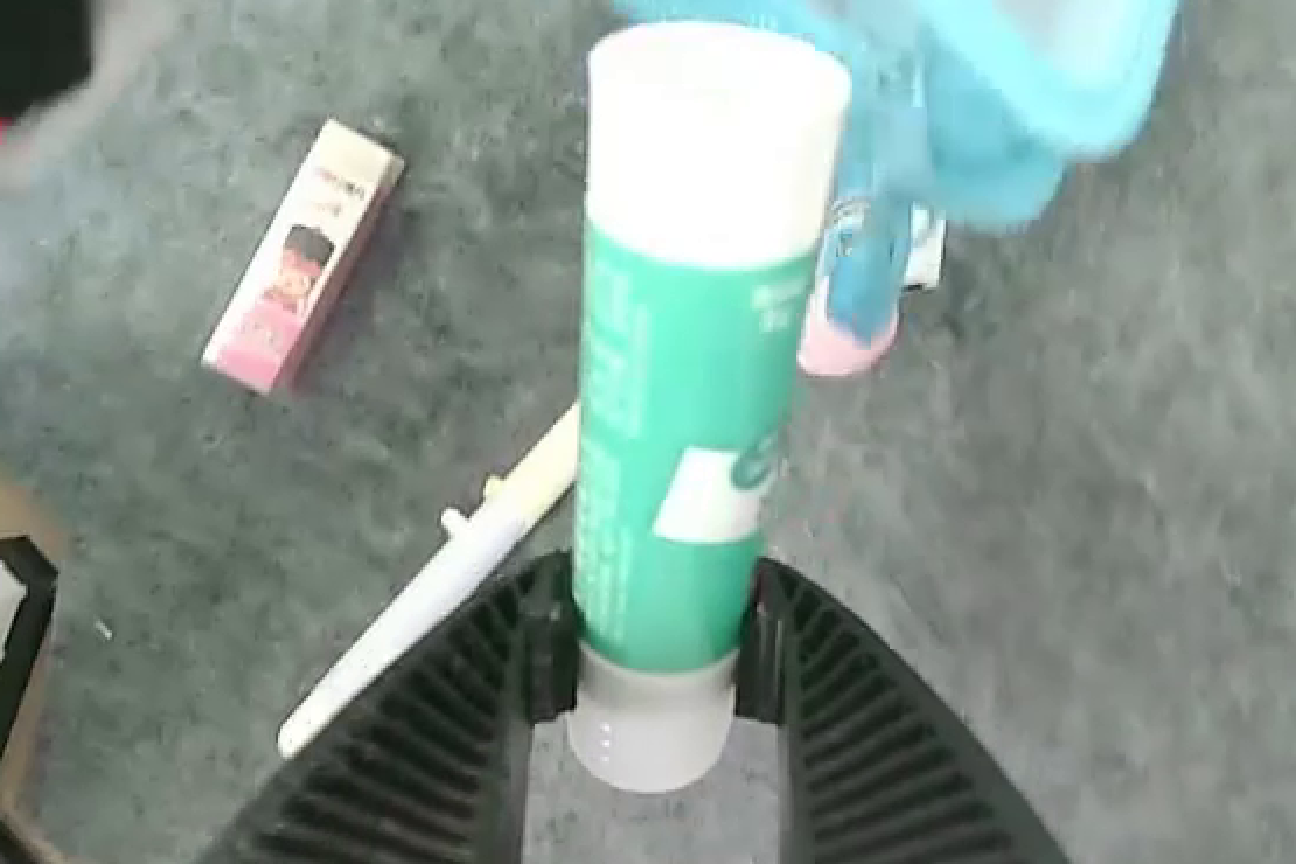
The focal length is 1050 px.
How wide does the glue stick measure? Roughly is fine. 2 centimeters
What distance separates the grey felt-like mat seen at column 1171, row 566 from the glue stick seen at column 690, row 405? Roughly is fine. 20 centimeters
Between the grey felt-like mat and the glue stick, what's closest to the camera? the glue stick
